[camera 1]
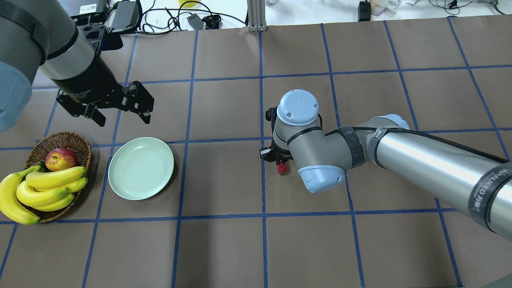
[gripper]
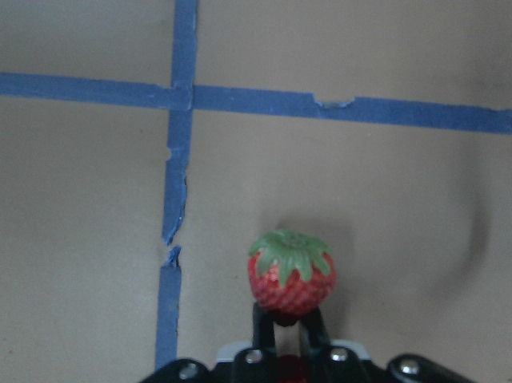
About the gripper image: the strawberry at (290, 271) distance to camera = 5 inches
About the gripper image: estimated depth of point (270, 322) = 5 inches
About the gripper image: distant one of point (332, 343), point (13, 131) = point (13, 131)
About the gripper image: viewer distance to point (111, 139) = 6 inches
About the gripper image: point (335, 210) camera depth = 6 inches
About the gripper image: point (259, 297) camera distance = 5 inches
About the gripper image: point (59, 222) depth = 6 inches
